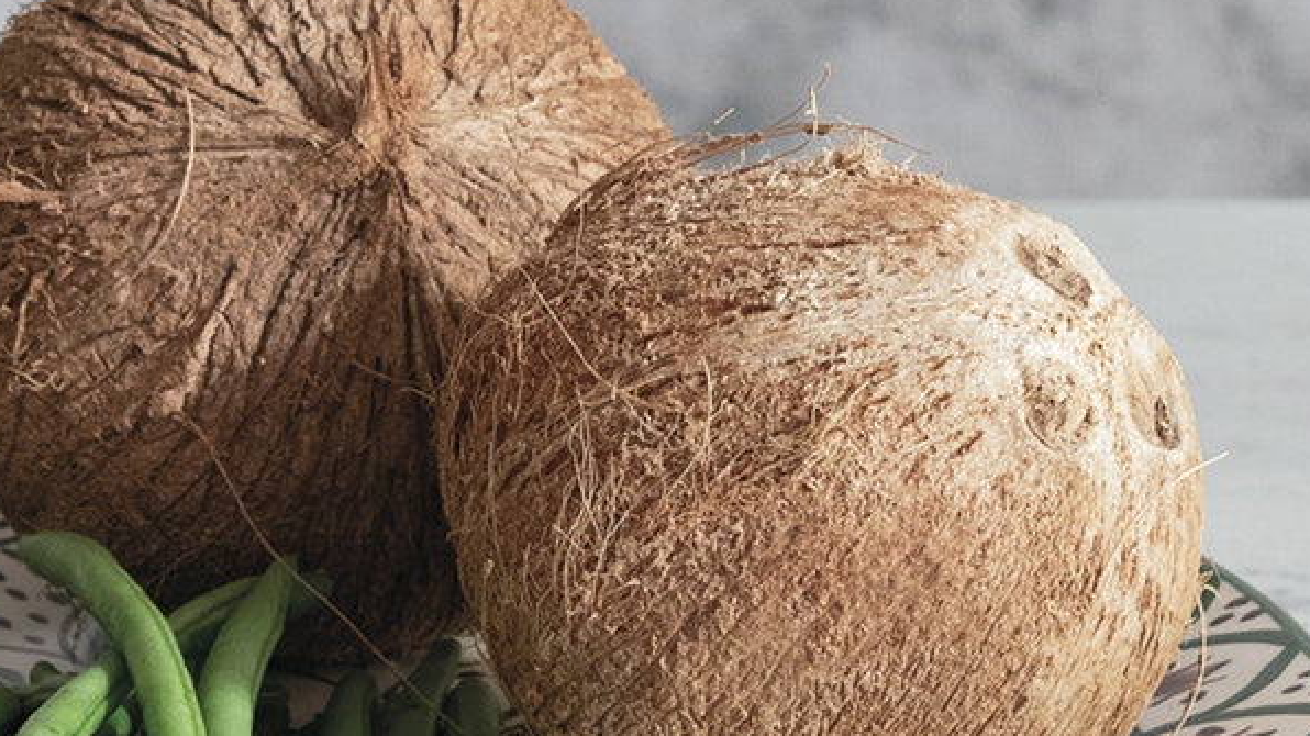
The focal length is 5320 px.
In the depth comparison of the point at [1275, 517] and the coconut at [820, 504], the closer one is the coconut at [820, 504].
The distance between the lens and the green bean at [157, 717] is 83 centimetres.
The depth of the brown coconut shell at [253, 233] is 88 centimetres.
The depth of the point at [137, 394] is 89 centimetres.
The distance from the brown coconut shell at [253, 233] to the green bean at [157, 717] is 9 centimetres.
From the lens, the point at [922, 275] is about 82 centimetres away.
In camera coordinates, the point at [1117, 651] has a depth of 81 centimetres.
